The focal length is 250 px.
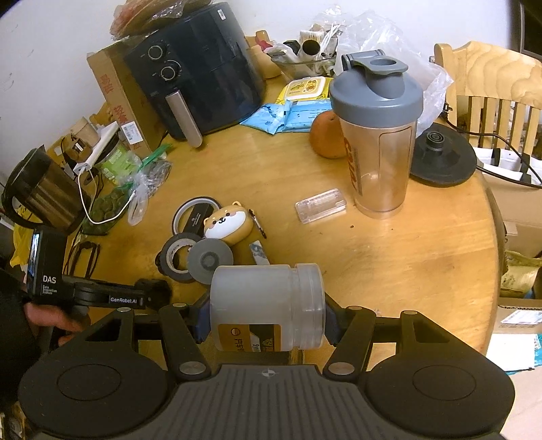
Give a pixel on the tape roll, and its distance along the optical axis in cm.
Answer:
[176,258], 37.7 cm

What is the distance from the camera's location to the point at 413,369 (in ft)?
0.170

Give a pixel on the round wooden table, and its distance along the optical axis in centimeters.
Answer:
(389, 257), 27.9 centimeters

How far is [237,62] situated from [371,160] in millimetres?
399

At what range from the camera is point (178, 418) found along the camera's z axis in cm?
3.8

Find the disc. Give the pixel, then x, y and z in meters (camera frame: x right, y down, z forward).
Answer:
[210, 261], at (-0.069, 0.032, 0.302)

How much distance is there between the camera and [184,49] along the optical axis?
376 millimetres

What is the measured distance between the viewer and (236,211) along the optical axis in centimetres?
34.0

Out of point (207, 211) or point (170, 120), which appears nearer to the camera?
point (207, 211)

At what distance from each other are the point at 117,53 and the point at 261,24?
43.8 cm

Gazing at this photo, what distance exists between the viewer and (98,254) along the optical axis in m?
0.473

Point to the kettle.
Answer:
(37,189)

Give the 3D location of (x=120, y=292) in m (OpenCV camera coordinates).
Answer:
(-0.161, 0.063, 0.240)

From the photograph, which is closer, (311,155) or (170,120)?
(311,155)

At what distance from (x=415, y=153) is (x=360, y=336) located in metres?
0.350

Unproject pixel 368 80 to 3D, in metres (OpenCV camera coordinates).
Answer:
(0.081, -0.125, 0.166)

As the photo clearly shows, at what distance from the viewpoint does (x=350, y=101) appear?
0.602 ft

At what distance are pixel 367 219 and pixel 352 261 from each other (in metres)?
0.063

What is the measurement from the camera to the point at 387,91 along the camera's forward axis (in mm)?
162

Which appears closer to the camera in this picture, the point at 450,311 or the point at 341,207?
the point at 450,311

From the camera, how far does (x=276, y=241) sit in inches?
13.58

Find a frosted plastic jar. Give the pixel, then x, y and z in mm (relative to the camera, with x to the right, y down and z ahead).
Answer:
(264, 304), at (-1, 32, 115)
